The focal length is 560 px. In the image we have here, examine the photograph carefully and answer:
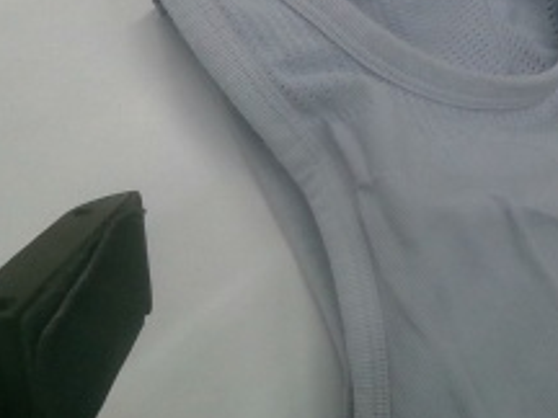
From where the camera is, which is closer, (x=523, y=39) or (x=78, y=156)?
(x=78, y=156)

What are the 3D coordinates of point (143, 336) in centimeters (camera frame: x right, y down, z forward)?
(-3.8, 3.6, 16.3)

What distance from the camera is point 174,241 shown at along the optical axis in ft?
0.576

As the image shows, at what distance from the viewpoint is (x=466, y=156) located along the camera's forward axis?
0.205 meters

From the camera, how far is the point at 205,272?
17.3 centimetres

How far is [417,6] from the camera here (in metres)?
0.226

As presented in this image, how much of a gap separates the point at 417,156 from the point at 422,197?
0.056ft

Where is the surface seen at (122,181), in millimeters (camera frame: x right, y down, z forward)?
(-49, -9, 180)

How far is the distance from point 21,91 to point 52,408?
14.3cm

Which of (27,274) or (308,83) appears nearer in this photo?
(27,274)

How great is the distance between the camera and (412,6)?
226mm

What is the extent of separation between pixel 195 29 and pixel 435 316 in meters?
0.126

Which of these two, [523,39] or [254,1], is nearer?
[254,1]

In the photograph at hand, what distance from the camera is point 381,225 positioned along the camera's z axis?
187 mm

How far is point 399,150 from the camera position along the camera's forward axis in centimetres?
19.7

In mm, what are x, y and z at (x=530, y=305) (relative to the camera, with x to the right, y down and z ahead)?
(85, 33, 185)

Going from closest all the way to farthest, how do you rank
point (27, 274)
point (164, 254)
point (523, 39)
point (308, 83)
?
point (27, 274), point (164, 254), point (308, 83), point (523, 39)

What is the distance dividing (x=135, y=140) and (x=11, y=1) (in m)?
0.070

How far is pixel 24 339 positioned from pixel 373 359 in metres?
0.121

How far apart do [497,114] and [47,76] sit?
16.6 cm

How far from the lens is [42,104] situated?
0.185m

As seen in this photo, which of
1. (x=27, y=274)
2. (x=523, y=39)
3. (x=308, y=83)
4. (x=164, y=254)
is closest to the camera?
(x=27, y=274)

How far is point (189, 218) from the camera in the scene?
180 mm
